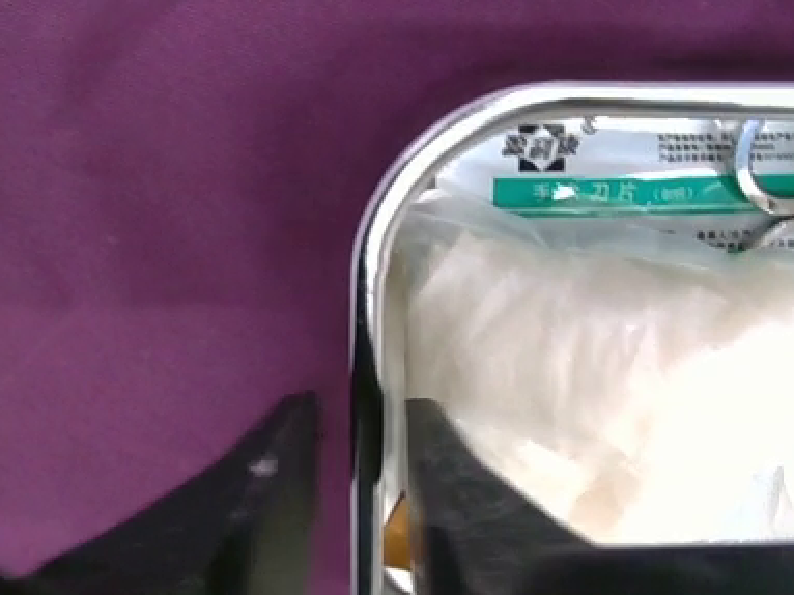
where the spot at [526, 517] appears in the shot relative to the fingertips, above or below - below
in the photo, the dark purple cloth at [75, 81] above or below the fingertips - above
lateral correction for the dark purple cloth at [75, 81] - left
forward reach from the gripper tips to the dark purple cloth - 4 centimeters
